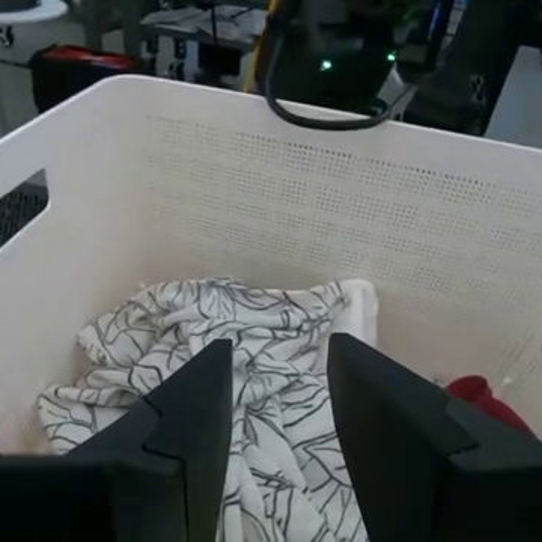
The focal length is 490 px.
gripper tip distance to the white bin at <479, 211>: 292 mm
